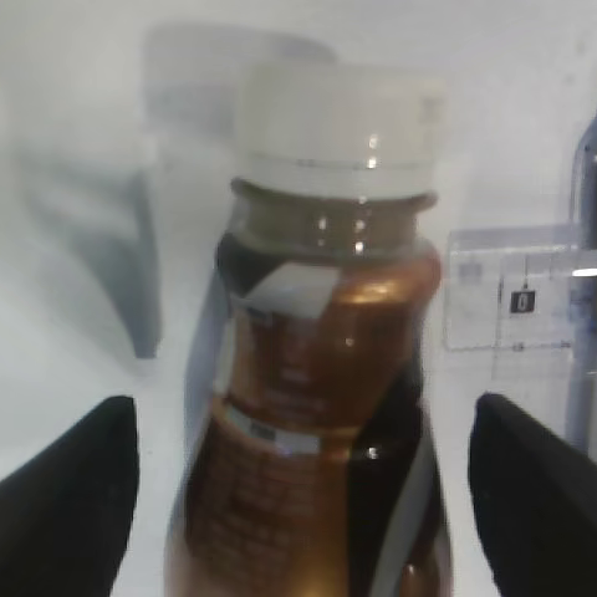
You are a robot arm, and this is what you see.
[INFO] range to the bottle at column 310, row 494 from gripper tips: 24 mm.
